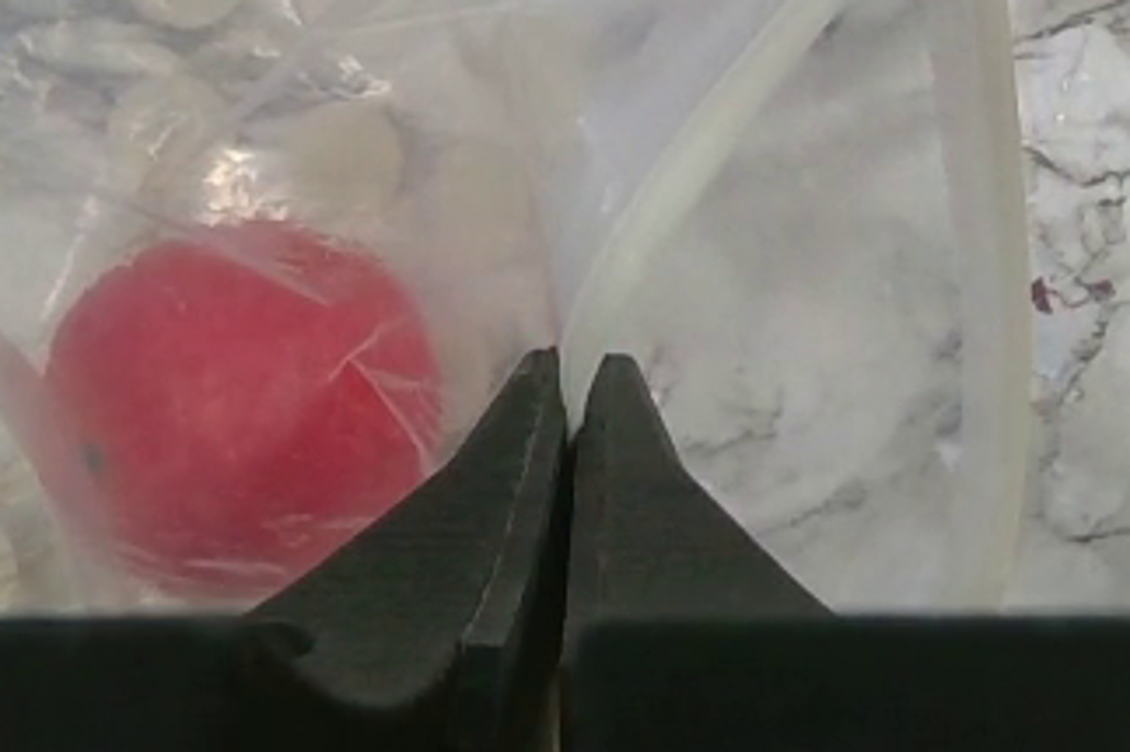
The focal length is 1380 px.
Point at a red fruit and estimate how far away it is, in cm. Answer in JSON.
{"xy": [239, 376], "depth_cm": 24.7}
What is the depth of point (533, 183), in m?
0.33
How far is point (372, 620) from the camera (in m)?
0.08
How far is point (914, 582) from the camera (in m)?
0.34
